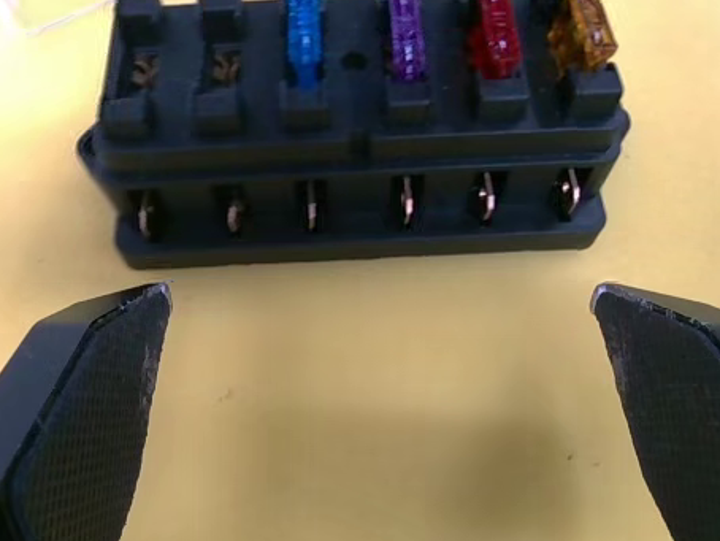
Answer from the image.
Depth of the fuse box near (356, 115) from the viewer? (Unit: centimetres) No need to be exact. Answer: Around 11 centimetres.
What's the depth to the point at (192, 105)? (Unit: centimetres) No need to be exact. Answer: Around 10 centimetres.
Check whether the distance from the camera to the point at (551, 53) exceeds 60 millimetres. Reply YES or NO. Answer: YES.
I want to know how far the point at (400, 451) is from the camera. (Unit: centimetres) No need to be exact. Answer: Around 11 centimetres.
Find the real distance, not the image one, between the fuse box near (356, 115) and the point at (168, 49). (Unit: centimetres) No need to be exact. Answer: Around 4 centimetres.
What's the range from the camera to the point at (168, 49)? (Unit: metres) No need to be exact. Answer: Around 0.11 metres.
